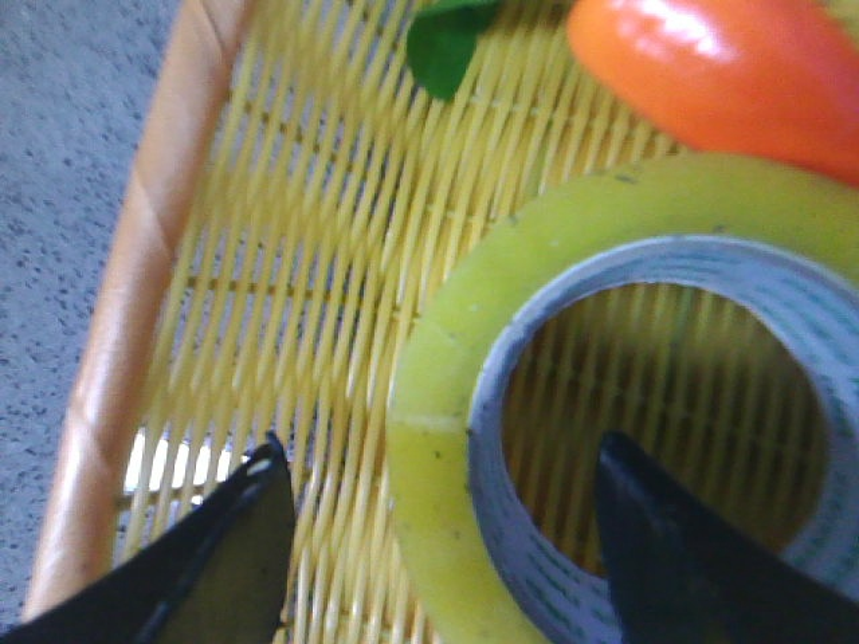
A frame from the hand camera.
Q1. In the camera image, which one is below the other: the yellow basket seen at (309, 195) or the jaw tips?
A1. the jaw tips

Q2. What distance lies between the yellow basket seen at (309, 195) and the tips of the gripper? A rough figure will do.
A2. around 83 mm

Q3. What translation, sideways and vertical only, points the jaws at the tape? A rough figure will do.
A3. right 62 mm, up 40 mm

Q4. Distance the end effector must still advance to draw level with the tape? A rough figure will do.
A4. around 23 mm

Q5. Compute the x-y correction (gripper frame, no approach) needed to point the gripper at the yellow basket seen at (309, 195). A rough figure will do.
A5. left 31 mm, up 40 mm

